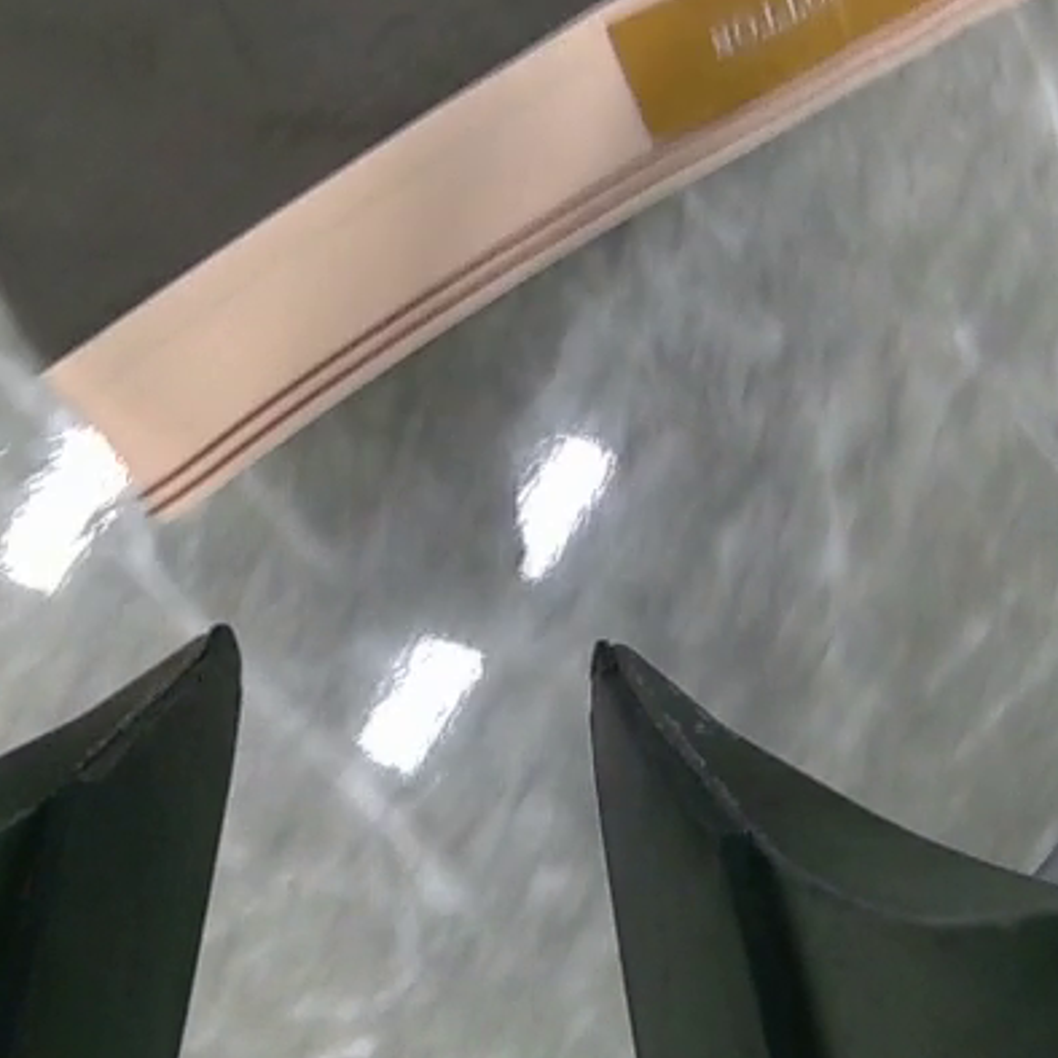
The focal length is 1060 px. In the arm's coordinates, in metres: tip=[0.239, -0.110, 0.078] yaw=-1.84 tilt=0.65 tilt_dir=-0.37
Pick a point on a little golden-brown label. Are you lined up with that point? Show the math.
Little golden-brown label: at (731, 38)
Spot straight below the gripper: (404, 537)
Offset right in the image ≈ 0.059 m
Offset up in the image ≈ 0.095 m
Image right, in the arm's axes = (cos(yaw), sin(yaw)) = (cos(-1.84), sin(-1.84)) = (-0.266, -0.964)
Image up, in the arm's axes = (-sin(yaw), cos(yaw)) = (0.964, -0.266)
Move = offset right × image right + offset up × image up = 0.059 × (-0.266, -0.964) + 0.095 × (0.964, -0.266) = (0.076, -0.082) m
Target = tip + move = (0.239, -0.110) + (0.076, -0.082) = (0.315, -0.192) m
Distance to move = √(0.076² + (-0.082)²) = 0.112 m
Lined up (within 0.02 m)? 0.112 ≥ 0.02, so no
